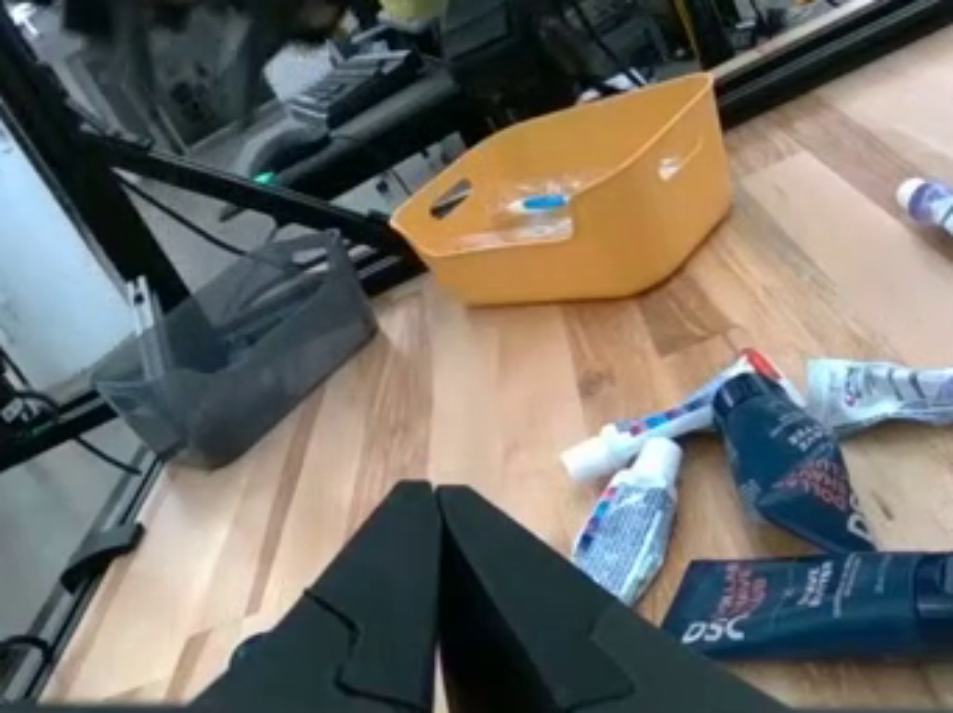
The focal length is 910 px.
need width of the grey bin at [202, 380]
Give it in centimeters.
=> ~20.2cm
Which has more distance from the camera: the orange bin at [530, 240] or the grey bin at [202, 380]?
=> the grey bin
